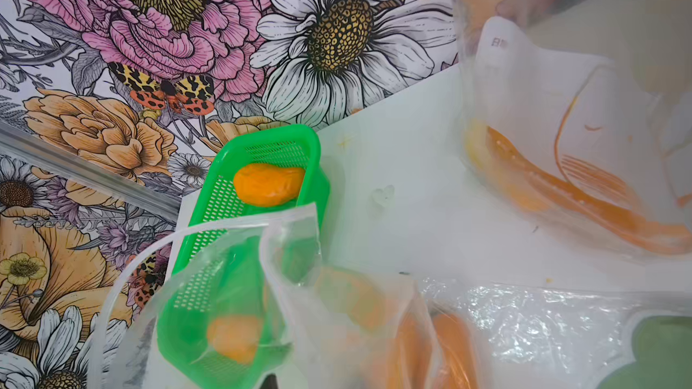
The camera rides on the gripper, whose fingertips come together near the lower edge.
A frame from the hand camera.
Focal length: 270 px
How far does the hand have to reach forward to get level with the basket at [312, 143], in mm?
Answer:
334 mm
